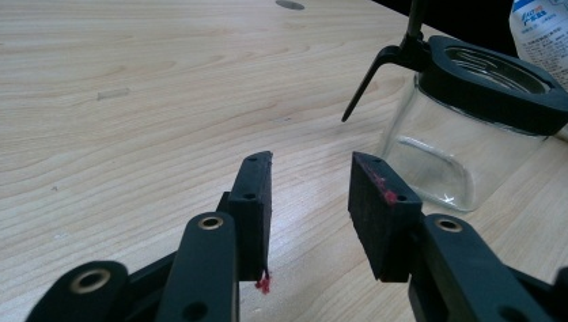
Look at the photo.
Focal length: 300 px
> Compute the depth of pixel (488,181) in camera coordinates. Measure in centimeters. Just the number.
17.1
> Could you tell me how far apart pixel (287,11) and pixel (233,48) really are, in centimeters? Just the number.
18.5
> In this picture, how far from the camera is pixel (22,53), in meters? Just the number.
0.232
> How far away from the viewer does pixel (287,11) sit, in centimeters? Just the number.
45.3
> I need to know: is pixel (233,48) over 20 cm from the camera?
Yes.
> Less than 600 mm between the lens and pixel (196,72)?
Yes.
